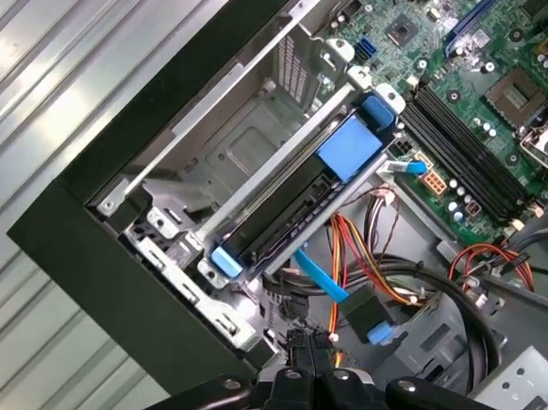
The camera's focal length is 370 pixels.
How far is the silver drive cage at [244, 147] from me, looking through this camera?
about 34.0 centimeters

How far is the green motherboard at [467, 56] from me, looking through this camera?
about 32.0 centimeters

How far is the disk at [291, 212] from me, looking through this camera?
about 19.1 centimeters

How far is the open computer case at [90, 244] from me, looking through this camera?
about 17.2 centimeters

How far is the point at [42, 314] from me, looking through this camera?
about 35.1 centimeters

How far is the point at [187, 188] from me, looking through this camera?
about 28.1 centimeters

